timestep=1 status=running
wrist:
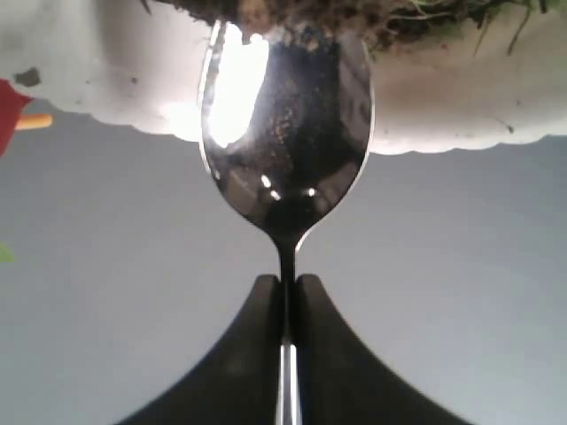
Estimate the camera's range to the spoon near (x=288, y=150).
roughly 0.110 metres
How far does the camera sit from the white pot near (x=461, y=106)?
roughly 0.124 metres
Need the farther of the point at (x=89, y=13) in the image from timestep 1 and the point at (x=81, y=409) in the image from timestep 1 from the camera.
the point at (x=81, y=409) in the image from timestep 1
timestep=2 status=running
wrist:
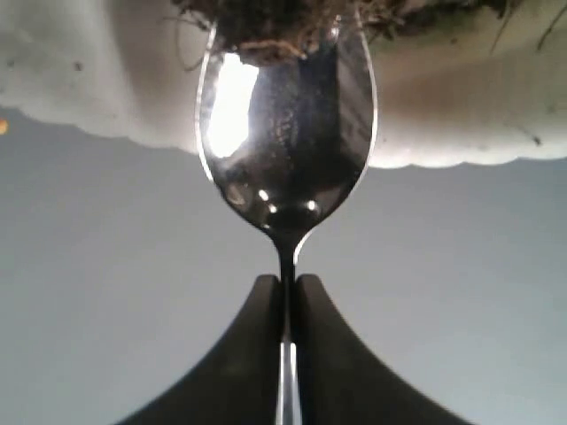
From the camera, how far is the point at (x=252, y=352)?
roughly 0.078 metres
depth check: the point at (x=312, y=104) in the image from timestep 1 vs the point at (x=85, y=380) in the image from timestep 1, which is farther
the point at (x=85, y=380) in the image from timestep 1
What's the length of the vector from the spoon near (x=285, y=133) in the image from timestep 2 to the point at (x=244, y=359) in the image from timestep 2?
roughly 0.054 metres
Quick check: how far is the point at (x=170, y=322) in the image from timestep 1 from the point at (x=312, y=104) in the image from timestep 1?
roughly 0.589 metres
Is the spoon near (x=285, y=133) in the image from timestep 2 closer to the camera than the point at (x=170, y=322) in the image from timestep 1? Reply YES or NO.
YES
